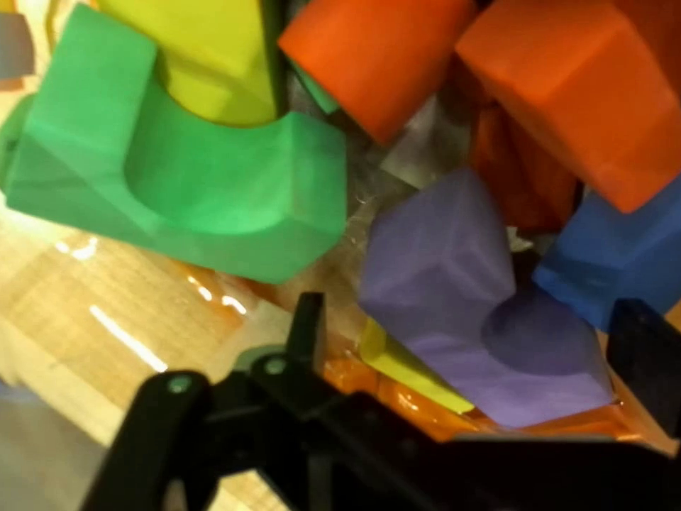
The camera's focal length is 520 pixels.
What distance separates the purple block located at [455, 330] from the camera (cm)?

13.3

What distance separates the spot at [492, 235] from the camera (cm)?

12.6

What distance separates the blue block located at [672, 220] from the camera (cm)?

12.8

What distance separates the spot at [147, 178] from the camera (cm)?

12.6

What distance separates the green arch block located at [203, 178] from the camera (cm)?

13.6

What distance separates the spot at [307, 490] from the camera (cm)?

10.1

